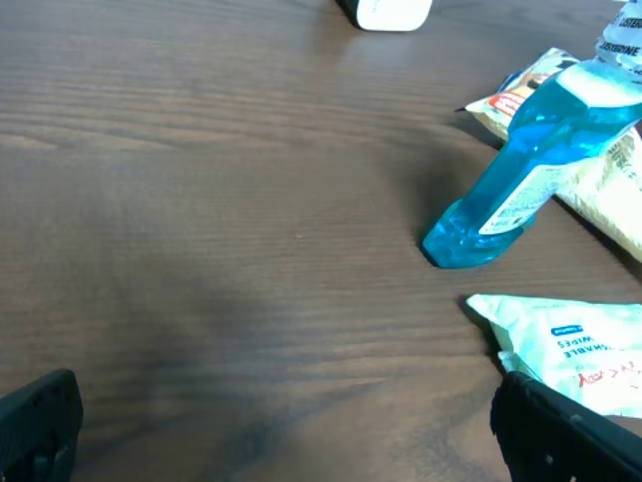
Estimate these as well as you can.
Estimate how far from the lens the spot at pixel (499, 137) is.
approx. 39.7 cm
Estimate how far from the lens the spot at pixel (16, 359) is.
approx. 18.3 cm
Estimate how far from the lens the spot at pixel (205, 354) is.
approx. 20.9 cm
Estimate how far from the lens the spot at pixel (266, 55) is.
approx. 38.4 cm
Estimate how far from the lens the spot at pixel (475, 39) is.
approx. 51.1 cm
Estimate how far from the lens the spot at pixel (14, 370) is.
approx. 18.0 cm
